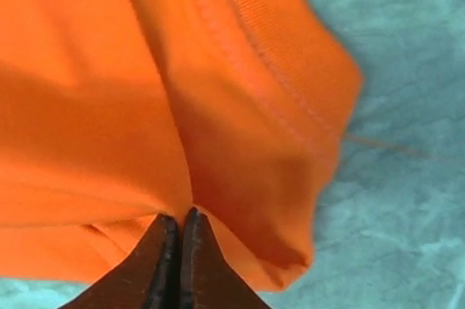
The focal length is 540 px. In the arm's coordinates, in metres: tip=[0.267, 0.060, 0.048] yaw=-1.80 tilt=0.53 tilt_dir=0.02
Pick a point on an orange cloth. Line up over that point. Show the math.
Orange cloth: pixel (35, 42)
Where the gripper would land: (199, 182)
Error right in the image: about -0.054 m
Error up in the image: about 0.045 m
Image right, in the arm's axes = (cos(yaw), sin(yaw)) = (cos(-1.80), sin(-1.80)) = (-0.227, -0.974)
Image up, in the arm's axes = (-sin(yaw), cos(yaw)) = (0.974, -0.227)
Move = error right * image right + error up * image up = -0.054 * (-0.227, -0.974) + 0.045 * (0.974, -0.227) = (0.056, 0.042) m
New position = tip + move = (0.267, 0.060) + (0.056, 0.042) = (0.323, 0.102) m
Length of the move = sqrt(0.056^2 + 0.042^2) = 0.070 m
Already lined up (within 0.02 m)? 0.070 >= 0.02, so no
